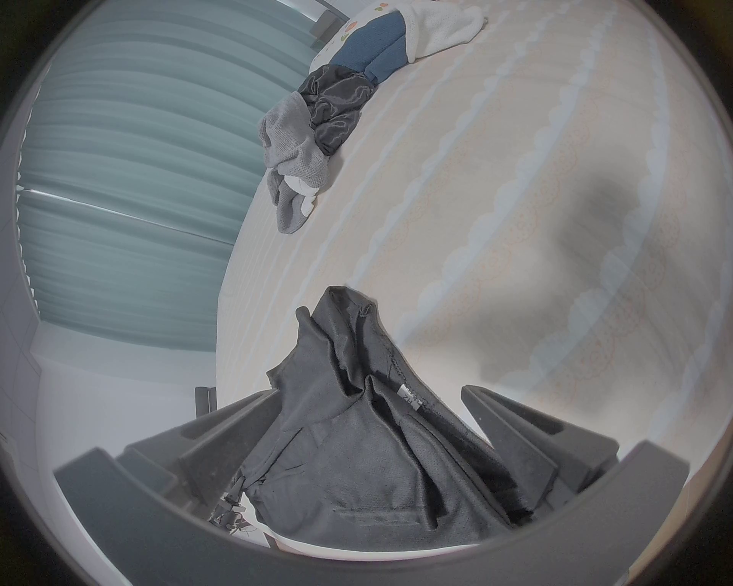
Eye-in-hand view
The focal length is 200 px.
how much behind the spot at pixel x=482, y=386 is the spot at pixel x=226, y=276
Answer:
About 1.041 m.
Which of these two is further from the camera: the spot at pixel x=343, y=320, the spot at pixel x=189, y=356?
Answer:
The spot at pixel x=189, y=356.
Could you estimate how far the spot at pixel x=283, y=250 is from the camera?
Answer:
About 0.357 m.
